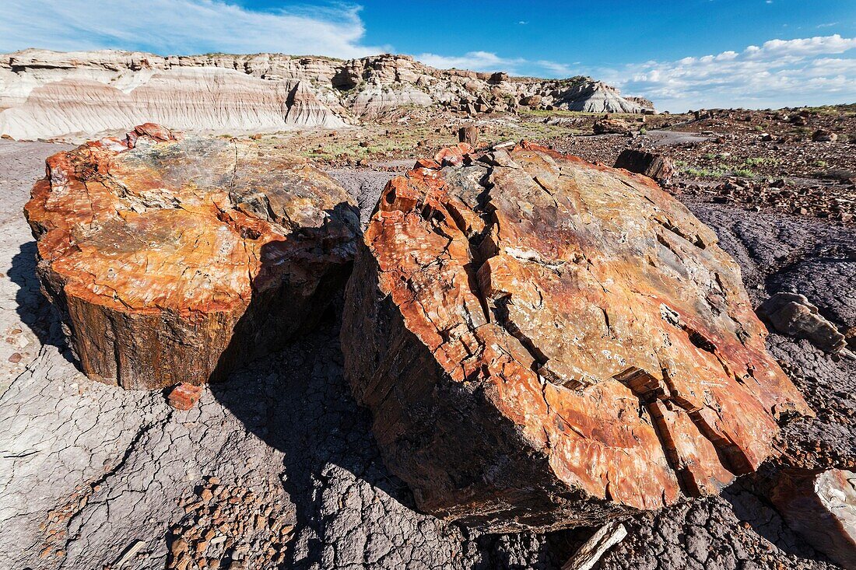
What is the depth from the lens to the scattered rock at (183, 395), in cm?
346.5
